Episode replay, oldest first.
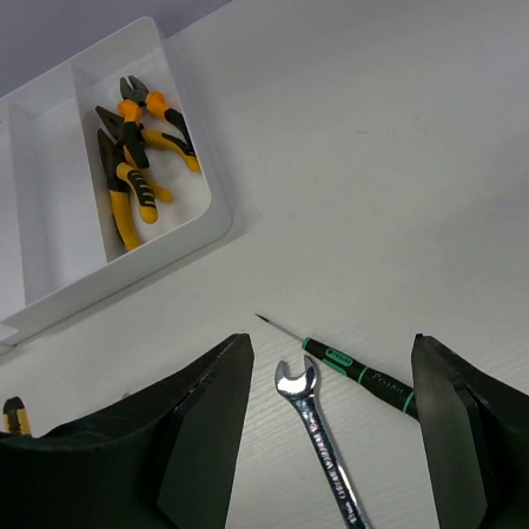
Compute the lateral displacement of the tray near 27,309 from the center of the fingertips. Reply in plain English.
Lining my fingers up with the tray near 27,309 takes a sideways move of 0.244m to the left.

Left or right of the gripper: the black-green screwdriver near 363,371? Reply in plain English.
In the photo, the black-green screwdriver near 363,371 is found to the right of the gripper.

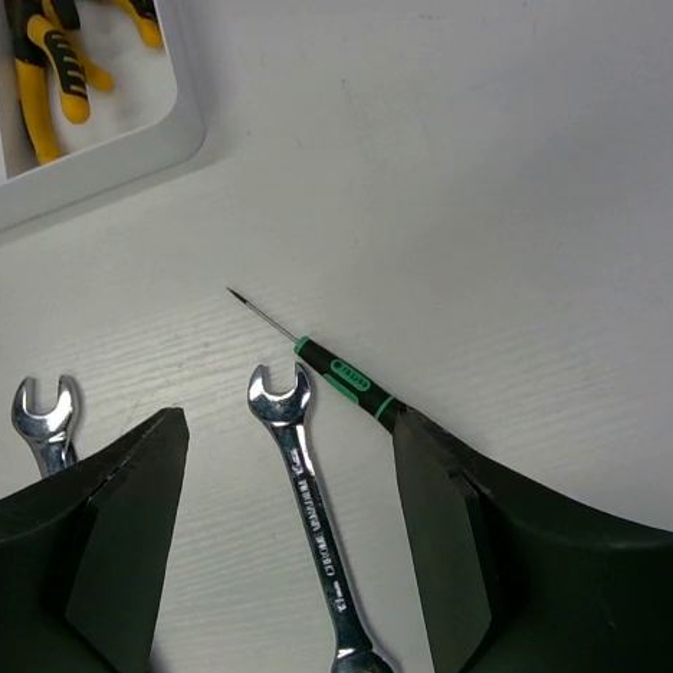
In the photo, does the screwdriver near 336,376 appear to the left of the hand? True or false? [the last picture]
false

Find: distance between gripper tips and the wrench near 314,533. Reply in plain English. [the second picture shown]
Measured at the fingertips, my distance to the wrench near 314,533 is 0.120m.

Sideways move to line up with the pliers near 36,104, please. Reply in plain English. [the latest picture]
The side offset from the fingertips to the pliers near 36,104 works out to 0.145m to the left.

